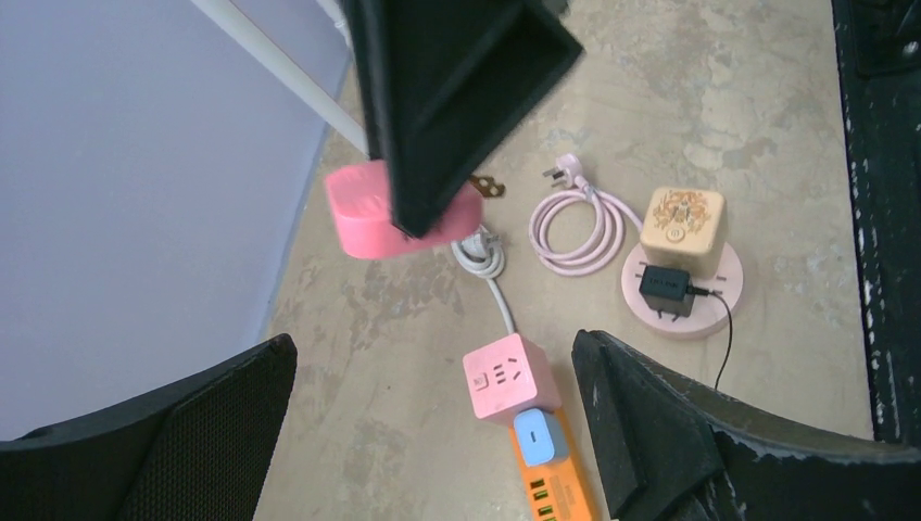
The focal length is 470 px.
In this wrist-cam shot, is the pink cube socket at (506, 368) on the left or the right side of the fingers? right
Along the approach axis only, how far from the fingertips to the pink round disc (millimetres)? about 140 millimeters
Where does the blue block sit laterally compared with the fingertips (millimetres)? right 66 millimeters
how far r the fingers from the black plug adapter
(Unit: millimetres) about 272 millimeters
How far apart sideways are the gripper tips and the pink round disc, and in what direction (millimetres)? right 199 millimeters
If the gripper moves 50 millimeters in the direction it points, is it still short of the pink cube socket at (506, 368), or not? yep
